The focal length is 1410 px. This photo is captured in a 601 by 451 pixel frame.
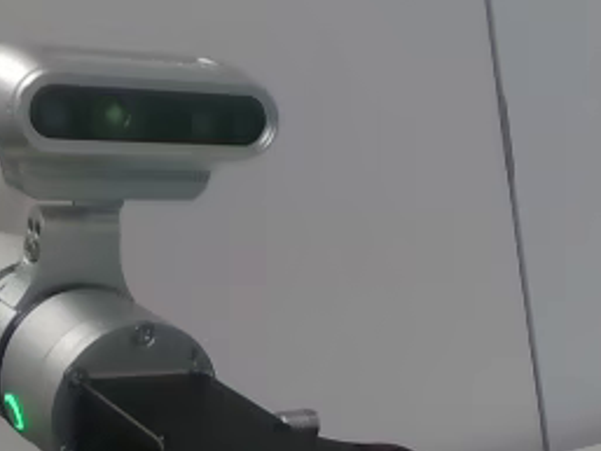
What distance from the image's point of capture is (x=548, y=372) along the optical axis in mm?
925

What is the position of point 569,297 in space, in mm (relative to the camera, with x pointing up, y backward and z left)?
(-47, -916, -173)

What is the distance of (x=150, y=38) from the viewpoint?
82.9 centimetres

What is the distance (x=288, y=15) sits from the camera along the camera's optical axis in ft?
2.762

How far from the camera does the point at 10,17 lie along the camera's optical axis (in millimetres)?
811

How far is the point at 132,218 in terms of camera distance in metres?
0.851

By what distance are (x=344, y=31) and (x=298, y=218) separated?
11.4 cm

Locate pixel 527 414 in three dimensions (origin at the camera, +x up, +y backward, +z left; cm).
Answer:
(-12.5, -93.0, -15.0)

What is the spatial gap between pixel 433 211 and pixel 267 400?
159mm

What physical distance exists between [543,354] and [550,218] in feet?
0.296

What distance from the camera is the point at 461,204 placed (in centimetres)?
88.8

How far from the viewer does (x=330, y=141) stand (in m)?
0.863

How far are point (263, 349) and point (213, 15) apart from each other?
0.207 m

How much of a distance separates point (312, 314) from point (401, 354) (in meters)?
0.065

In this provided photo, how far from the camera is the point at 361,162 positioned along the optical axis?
87.0 centimetres

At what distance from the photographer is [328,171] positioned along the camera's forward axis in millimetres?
868

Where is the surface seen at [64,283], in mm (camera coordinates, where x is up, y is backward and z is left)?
(-22, -526, 88)

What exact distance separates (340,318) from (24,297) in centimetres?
39.5
